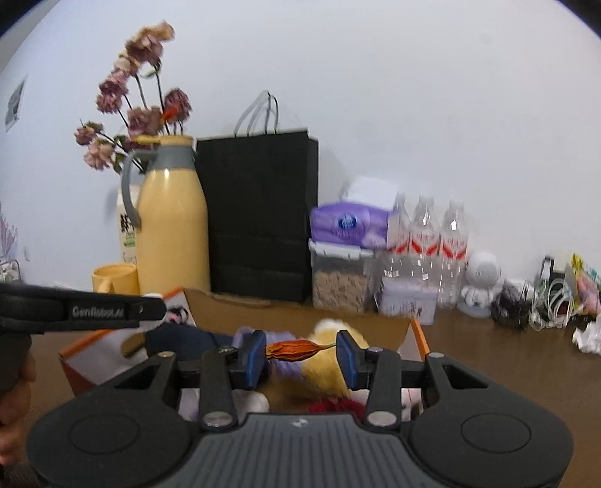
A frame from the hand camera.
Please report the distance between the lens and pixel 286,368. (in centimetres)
20.6 cm.
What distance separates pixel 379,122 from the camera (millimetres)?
511 mm.
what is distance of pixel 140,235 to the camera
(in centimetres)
40.8 cm.
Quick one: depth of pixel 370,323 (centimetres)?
33.3 cm.
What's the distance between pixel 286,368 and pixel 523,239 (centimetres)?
60.9 cm.
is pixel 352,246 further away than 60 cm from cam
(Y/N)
N.
